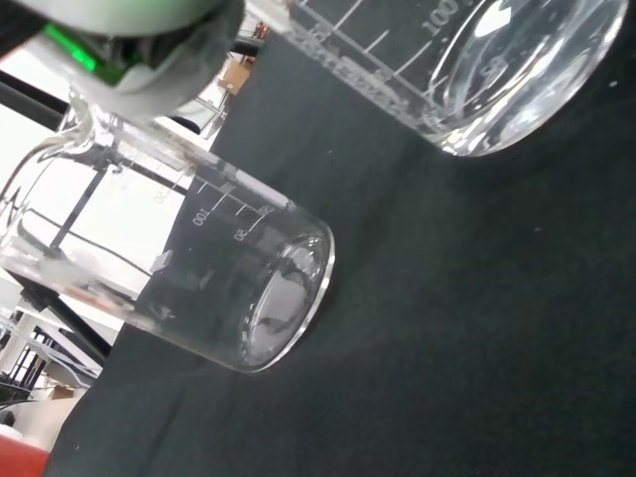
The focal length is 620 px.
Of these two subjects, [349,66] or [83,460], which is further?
[83,460]

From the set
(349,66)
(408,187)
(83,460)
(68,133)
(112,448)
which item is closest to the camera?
(349,66)

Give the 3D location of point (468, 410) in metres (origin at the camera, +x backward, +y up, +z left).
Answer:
(-0.124, -0.034, -0.030)

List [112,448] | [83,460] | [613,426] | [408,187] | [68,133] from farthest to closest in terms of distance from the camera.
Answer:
[83,460] → [112,448] → [408,187] → [68,133] → [613,426]

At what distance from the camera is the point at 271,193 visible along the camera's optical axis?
221 mm

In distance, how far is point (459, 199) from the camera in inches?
6.54

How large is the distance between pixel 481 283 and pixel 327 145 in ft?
0.52

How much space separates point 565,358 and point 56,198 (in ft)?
0.45

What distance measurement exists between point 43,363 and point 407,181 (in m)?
2.85

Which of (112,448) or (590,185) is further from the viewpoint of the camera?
(112,448)

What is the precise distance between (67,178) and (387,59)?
3.73 inches

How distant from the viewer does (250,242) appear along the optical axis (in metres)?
0.21

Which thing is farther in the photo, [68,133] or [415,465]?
[68,133]

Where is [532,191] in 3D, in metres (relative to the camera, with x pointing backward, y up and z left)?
(-0.141, 0.011, -0.048)

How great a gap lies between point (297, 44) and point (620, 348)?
9.9 centimetres

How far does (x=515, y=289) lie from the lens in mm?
130

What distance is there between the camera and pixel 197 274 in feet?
0.66

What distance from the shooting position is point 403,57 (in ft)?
0.47

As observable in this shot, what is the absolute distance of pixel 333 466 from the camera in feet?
0.50

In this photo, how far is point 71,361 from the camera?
2346 mm

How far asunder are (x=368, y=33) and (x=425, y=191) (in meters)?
0.06

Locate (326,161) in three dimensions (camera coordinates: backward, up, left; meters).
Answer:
(-0.275, 0.034, -0.004)

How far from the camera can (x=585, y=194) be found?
0.415ft
